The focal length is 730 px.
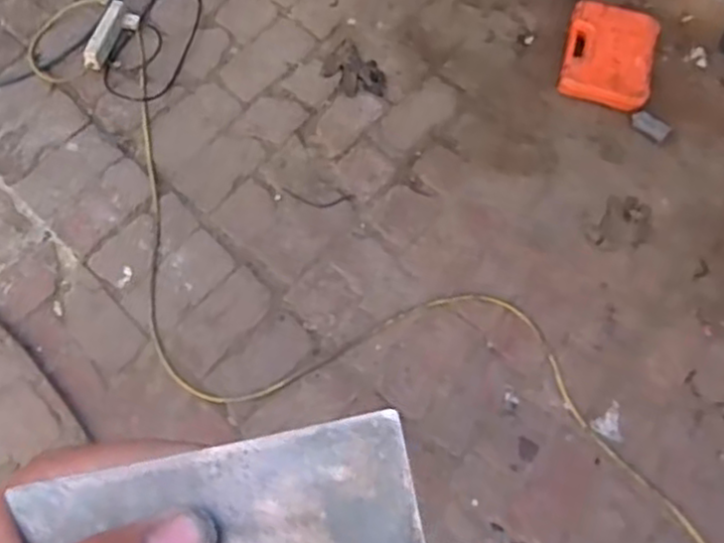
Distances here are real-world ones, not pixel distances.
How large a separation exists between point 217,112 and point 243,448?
144.5cm

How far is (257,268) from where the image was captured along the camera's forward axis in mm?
1510

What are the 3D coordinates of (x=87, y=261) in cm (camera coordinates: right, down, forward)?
(-57.6, -2.1, 147.0)

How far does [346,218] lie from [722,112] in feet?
2.895

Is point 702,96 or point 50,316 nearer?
point 50,316

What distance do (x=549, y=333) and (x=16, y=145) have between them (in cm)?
120.6

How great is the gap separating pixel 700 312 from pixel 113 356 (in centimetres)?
120.8

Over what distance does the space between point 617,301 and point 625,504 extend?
0.398 metres

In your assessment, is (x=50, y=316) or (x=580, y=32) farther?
(x=580, y=32)

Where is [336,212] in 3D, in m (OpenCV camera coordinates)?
(-0.059, -0.127, 1.560)

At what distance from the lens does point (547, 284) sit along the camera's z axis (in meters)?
1.566

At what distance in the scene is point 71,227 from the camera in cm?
148.1

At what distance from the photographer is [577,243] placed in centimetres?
159.2

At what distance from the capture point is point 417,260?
154.8 centimetres

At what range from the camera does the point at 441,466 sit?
4.786ft

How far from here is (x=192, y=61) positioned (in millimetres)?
1595

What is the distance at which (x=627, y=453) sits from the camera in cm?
148.3

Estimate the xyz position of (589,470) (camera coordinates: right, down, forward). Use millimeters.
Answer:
(429, 379, 1473)

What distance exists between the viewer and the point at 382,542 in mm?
203

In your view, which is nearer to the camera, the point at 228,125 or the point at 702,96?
the point at 228,125

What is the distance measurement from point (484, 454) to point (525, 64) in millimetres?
879
